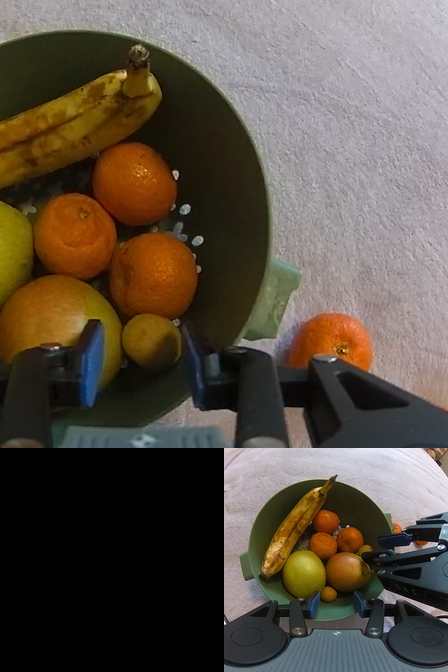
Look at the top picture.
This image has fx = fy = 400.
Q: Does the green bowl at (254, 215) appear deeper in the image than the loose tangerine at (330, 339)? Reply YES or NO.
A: NO
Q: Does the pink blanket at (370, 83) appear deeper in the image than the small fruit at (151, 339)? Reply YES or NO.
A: YES
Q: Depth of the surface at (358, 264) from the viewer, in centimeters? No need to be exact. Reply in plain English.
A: From the lens, the surface at (358, 264) is about 25 centimeters away.
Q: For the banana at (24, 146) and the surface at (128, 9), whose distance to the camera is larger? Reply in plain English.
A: Out of the banana at (24, 146) and the surface at (128, 9), the one further from the camera is the surface at (128, 9).
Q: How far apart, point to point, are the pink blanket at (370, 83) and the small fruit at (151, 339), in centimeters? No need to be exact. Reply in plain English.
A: The real-world distance between the pink blanket at (370, 83) and the small fruit at (151, 339) is approximately 26 centimeters.
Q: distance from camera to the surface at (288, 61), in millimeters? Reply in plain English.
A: The distance between the lens and the surface at (288, 61) is 301 millimeters.
